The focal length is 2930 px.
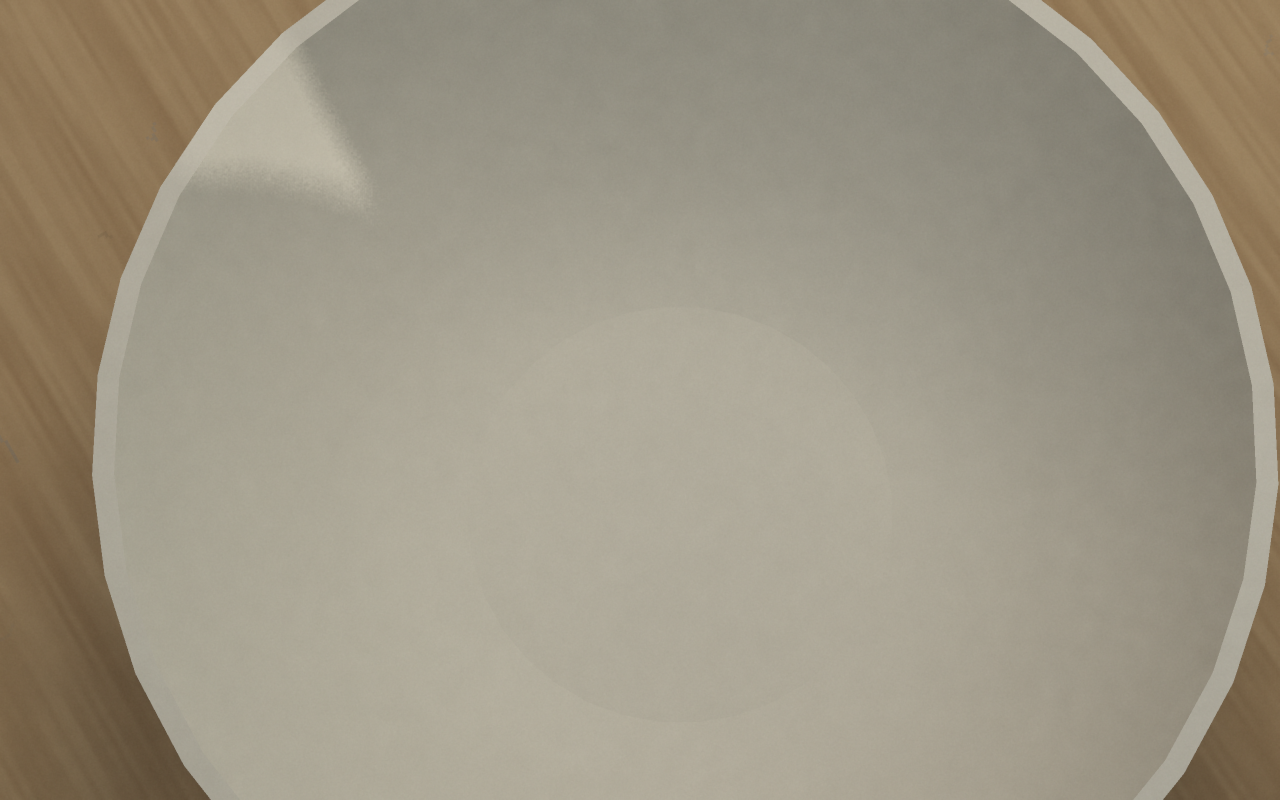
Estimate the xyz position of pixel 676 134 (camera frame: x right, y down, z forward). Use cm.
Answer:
(0.6, -4.1, 45.4)

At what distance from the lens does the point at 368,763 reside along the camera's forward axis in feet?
1.395

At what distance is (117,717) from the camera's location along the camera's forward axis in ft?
1.473

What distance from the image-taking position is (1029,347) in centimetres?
44.5

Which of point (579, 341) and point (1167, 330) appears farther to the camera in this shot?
point (579, 341)

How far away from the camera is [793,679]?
0.446 m

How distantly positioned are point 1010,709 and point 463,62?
126mm

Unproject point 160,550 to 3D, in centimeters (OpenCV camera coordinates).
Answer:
(-6.7, 2.1, 41.0)

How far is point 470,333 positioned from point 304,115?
0.050 m

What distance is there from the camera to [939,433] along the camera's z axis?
454 mm

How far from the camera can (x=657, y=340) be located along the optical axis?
1.508 ft

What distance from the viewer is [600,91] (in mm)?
449

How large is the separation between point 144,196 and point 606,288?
0.250ft

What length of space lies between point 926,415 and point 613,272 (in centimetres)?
5.4

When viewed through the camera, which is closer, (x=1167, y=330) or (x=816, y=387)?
(x=1167, y=330)

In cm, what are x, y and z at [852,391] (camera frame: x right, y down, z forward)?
(3.3, -0.1, 45.8)

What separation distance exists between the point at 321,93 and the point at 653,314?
0.067 metres

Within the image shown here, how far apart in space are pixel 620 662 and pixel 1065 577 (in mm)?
69

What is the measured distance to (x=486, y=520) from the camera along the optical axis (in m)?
0.453

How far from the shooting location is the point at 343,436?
0.447m
